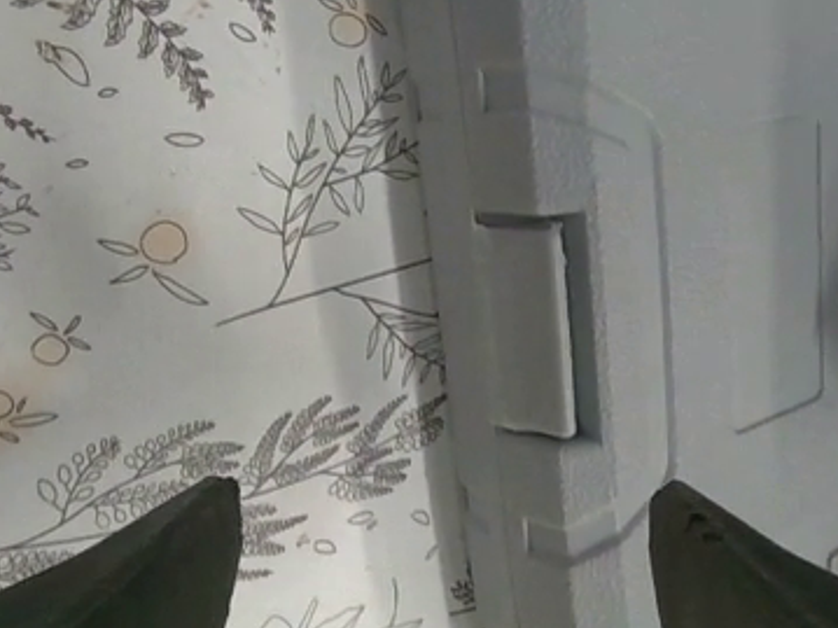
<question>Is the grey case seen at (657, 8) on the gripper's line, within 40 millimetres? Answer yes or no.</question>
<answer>no</answer>
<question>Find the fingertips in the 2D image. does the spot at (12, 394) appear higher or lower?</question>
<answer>higher</answer>
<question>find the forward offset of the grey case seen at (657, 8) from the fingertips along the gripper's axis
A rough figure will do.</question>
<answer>0.07 metres</answer>
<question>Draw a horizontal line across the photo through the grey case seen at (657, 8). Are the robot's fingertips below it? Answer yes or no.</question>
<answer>yes</answer>
